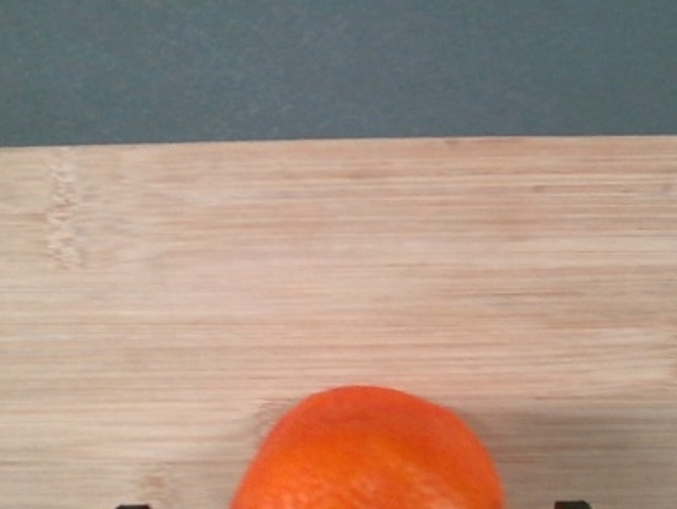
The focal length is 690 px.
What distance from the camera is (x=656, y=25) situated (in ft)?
0.640

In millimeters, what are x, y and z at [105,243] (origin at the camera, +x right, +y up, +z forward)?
(-66, 3, 202)

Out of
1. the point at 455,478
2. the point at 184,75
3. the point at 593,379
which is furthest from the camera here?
the point at 184,75

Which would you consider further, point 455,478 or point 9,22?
point 9,22

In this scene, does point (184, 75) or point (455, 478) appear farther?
point (184, 75)

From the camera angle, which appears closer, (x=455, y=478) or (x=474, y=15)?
(x=455, y=478)

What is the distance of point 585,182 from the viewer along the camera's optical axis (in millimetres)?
185

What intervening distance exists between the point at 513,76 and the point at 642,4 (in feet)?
0.141

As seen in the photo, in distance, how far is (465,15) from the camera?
20.1 centimetres

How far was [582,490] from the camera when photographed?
18.6cm

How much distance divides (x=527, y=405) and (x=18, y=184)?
0.158m

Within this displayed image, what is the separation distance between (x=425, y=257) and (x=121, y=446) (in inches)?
4.08

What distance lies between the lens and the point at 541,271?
7.35 inches

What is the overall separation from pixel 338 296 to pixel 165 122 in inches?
2.93

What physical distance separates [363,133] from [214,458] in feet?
0.341

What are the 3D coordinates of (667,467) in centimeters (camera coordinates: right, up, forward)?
(9.3, -6.0, 18.3)

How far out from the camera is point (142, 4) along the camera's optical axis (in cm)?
21.2

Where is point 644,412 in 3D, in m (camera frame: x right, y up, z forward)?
(0.086, -0.044, 0.184)

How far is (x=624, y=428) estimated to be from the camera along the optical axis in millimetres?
184

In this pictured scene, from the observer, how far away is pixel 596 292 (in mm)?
185

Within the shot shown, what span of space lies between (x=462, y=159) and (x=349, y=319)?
0.054 m

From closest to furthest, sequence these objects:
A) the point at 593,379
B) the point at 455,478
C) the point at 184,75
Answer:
1. the point at 455,478
2. the point at 593,379
3. the point at 184,75

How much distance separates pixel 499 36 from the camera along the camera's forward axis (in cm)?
20.0
